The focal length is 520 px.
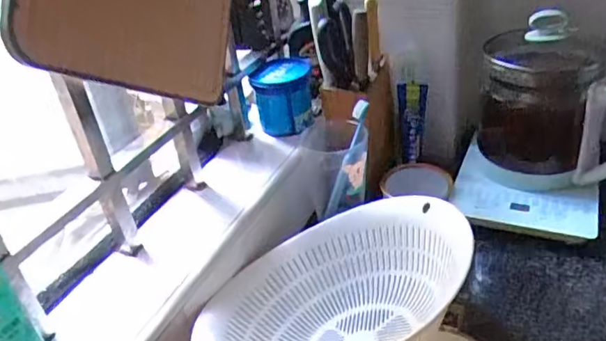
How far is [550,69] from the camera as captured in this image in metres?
0.64

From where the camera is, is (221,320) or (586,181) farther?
(586,181)

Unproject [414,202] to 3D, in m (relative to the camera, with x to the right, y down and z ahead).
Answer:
(0.124, 0.036, 0.586)

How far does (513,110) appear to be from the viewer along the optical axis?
0.71 metres

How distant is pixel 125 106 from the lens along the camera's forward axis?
650 millimetres

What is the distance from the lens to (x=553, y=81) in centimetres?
65.5

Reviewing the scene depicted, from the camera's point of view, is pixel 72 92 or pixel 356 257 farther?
pixel 356 257

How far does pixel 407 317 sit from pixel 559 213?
262 mm

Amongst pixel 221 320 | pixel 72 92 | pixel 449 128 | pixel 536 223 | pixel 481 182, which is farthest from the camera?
pixel 449 128

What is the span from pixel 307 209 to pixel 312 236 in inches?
2.68

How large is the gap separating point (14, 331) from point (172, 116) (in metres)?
0.29

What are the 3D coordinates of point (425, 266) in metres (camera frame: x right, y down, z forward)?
(0.132, 0.104, 0.567)

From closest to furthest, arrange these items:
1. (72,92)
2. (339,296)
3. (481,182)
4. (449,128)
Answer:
(72,92) < (339,296) < (481,182) < (449,128)

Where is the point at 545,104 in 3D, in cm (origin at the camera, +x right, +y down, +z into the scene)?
(32.2, -8.8, 69.3)

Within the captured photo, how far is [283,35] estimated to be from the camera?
0.77 meters

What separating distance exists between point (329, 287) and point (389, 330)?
0.09m

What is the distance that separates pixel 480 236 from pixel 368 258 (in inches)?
6.46

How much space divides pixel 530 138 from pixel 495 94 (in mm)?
137

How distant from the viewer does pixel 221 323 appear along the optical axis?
0.52 m

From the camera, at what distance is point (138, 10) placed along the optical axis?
620 mm

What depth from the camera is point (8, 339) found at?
37.3 centimetres

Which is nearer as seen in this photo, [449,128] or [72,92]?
[72,92]

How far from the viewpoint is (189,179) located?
659 millimetres
